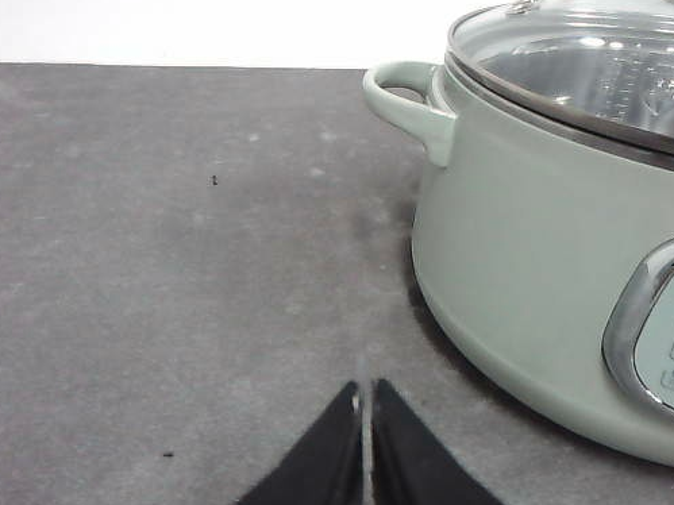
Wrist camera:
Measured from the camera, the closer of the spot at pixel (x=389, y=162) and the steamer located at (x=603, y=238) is the steamer located at (x=603, y=238).
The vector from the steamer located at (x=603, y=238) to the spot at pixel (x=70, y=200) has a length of 35.7cm.
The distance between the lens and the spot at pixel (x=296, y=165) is 49.3cm.
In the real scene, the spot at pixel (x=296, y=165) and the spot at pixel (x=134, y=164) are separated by 12.3cm, point to point.
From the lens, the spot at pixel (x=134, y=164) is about 48.3cm away.
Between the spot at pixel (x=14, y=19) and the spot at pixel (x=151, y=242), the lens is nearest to the spot at pixel (x=151, y=242).
